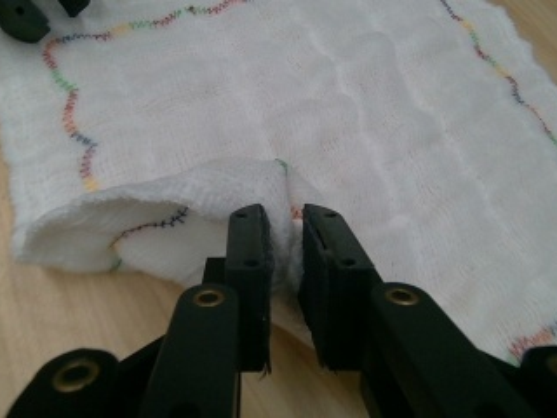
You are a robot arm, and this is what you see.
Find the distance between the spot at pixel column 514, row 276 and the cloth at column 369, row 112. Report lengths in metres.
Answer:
0.095
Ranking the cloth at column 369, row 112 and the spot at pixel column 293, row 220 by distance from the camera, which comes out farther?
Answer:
cloth at column 369, row 112
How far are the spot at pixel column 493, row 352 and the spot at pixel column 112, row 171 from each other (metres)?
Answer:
0.162
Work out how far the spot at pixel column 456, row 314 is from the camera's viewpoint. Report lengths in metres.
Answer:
0.150
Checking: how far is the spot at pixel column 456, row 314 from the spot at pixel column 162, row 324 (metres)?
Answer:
0.110
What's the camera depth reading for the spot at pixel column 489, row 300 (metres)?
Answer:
0.156
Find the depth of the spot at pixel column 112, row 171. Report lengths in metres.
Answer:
0.147
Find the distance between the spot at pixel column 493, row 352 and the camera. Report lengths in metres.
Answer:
0.147
